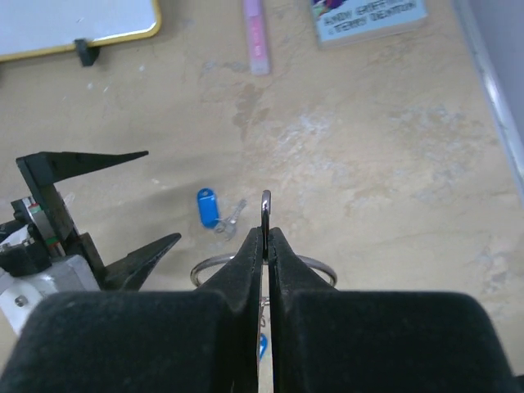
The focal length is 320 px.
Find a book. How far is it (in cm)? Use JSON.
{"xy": [345, 22], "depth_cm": 39.3}
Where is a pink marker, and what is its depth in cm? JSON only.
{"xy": [259, 48], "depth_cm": 39.9}
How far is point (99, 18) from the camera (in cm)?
38.4
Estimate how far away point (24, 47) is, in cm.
39.3
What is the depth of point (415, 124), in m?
0.396
